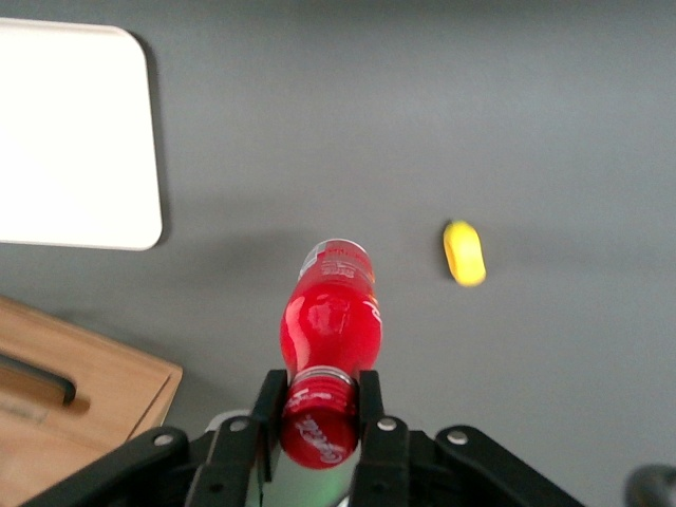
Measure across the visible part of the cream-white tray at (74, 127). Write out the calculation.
Physical size ≈ 27.4 cm
Edges: (84, 24), (84, 246)
Size in the image = 246 - 24 = 222 px
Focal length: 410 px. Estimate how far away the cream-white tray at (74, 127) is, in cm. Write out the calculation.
Distance = focal length × physical size / size in the image = 410 × 27.4 / 222 = 50.6 cm
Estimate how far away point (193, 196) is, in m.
0.53
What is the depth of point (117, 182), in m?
0.52
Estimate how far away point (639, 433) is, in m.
0.68
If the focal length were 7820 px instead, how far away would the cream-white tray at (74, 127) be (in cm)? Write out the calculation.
Distance = focal length × physical size / size in the image = 7820 × 27.4 / 222 = 965.2 cm
